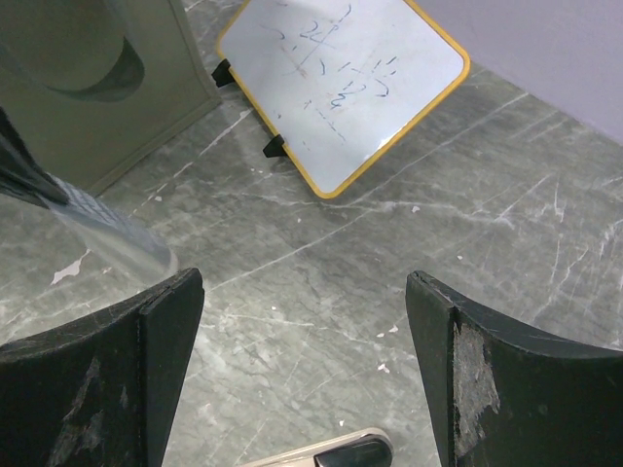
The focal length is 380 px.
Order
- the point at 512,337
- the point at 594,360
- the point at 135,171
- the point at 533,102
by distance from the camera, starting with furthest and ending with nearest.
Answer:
the point at 533,102
the point at 135,171
the point at 512,337
the point at 594,360

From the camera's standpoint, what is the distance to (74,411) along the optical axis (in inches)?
2.73

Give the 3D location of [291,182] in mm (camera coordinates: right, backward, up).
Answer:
(-34, -481, 61)

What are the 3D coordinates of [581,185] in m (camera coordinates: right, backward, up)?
(0.329, -0.475, 0.057)

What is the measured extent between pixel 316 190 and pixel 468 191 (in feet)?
0.624

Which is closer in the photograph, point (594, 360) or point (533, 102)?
point (594, 360)

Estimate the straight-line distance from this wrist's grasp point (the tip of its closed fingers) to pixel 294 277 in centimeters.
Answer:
28.6

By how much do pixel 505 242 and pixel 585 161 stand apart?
6.64 inches

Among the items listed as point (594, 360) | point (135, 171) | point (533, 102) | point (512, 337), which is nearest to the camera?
point (594, 360)

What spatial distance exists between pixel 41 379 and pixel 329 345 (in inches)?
14.15

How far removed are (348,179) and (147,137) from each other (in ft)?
0.885

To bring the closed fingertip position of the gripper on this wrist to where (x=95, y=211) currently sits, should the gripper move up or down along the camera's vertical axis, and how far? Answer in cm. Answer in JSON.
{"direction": "up", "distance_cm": 3.1}

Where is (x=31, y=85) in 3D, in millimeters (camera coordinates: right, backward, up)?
(-263, -346, 133)

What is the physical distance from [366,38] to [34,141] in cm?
36.9

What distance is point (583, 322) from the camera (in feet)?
1.342

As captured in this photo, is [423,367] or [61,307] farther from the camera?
[61,307]

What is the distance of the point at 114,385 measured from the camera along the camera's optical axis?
0.083 meters

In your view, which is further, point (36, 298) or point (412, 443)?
point (36, 298)

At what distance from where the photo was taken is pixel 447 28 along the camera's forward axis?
1.822 ft

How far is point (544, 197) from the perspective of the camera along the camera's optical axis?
46.9 centimetres

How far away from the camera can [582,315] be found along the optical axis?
412 millimetres

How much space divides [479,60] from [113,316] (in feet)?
1.985

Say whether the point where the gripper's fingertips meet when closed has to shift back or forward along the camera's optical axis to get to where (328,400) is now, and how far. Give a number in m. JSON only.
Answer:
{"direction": "forward", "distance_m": 0.232}

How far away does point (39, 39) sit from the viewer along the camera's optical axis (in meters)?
0.320

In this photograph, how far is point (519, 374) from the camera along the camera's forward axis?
70mm

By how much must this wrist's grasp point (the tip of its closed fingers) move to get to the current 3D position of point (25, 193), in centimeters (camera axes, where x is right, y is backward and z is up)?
(-17.4, -7.9, 4.0)

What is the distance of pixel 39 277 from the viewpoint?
435 mm
